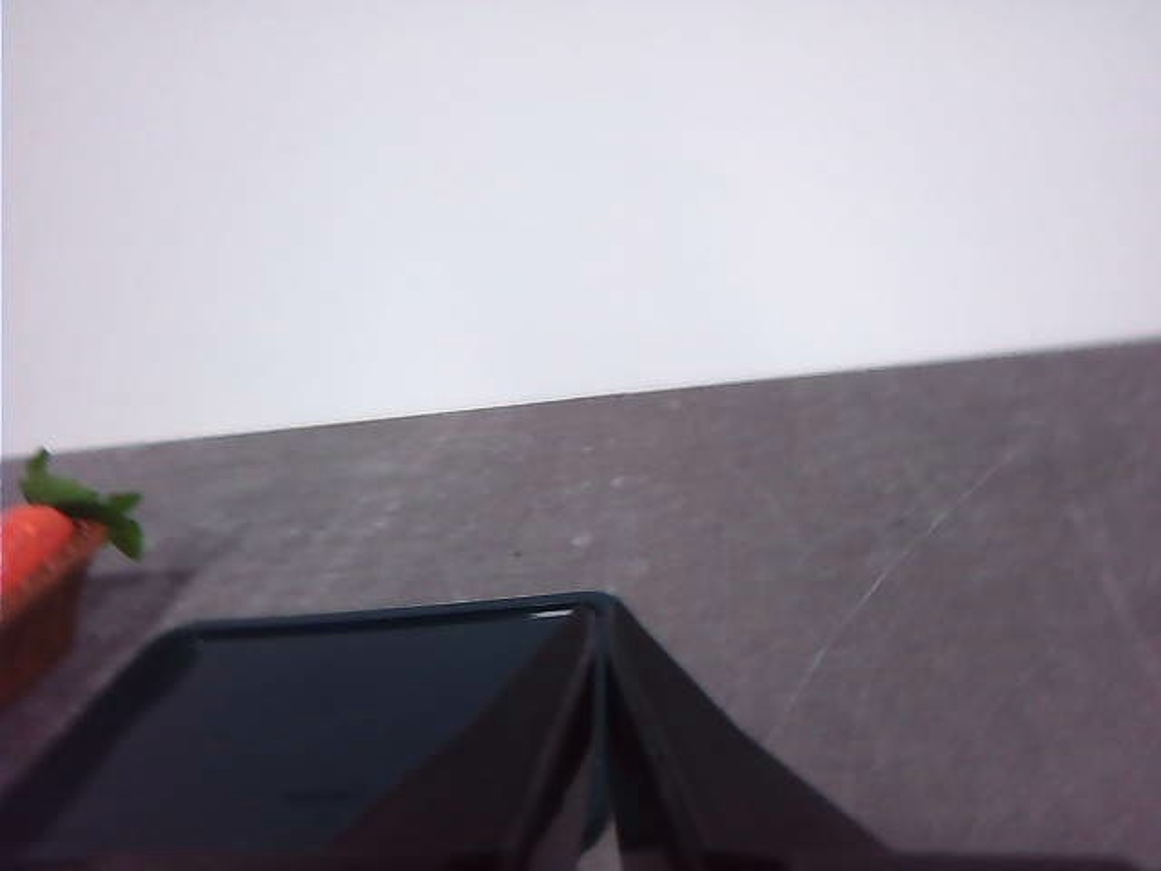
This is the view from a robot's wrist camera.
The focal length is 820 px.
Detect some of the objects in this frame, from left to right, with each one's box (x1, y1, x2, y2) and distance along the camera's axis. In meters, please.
- brown basket: [0, 521, 107, 708], 0.430 m
- dark tray: [0, 593, 608, 860], 0.373 m

